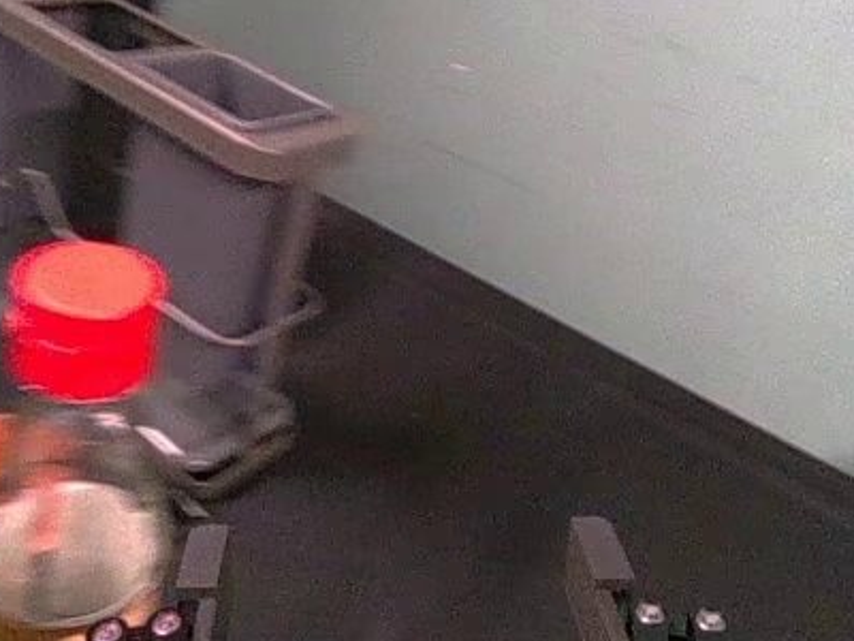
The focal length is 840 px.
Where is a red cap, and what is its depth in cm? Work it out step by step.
Pixel: (84, 295)
Endpoints: (86, 242), (86, 398)
Size in the image = 398 - 242 = 156 px
Real size: about 3.3 cm
Distance from the camera = focal length * real size / size in the image = 840 * 3.3 / 156 = 17.8 cm
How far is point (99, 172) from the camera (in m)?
0.618
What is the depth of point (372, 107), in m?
0.937
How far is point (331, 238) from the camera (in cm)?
57.7
